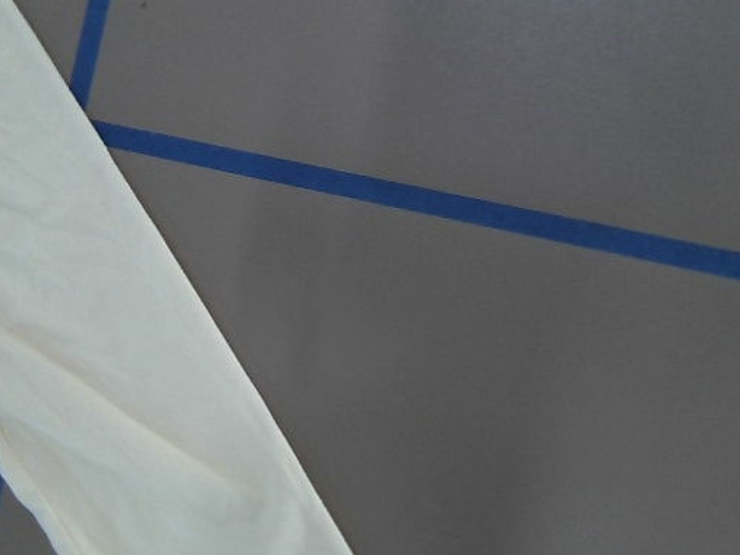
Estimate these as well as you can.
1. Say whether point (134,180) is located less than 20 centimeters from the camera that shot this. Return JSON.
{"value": false}
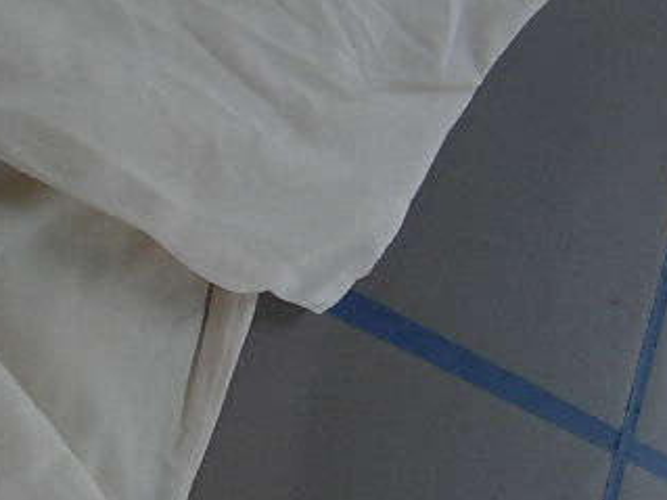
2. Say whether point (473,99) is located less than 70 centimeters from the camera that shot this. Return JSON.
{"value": true}
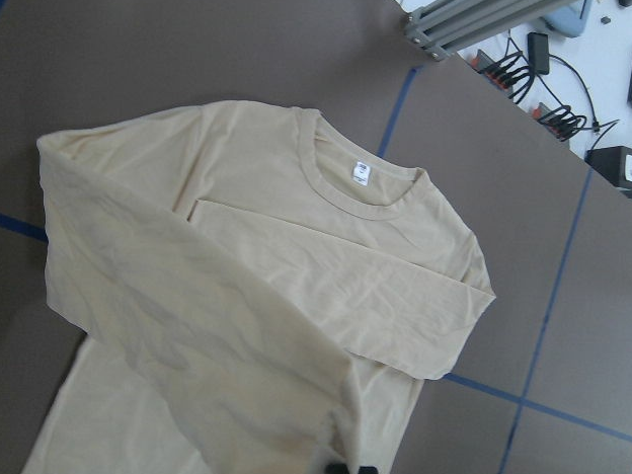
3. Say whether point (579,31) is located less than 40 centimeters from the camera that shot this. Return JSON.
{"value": false}
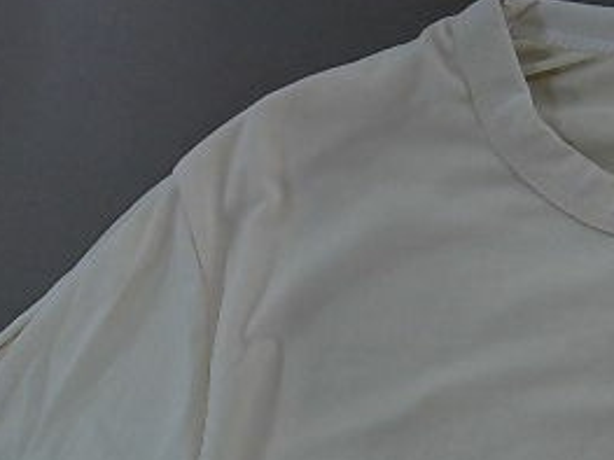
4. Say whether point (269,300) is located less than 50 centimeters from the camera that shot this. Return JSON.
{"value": true}
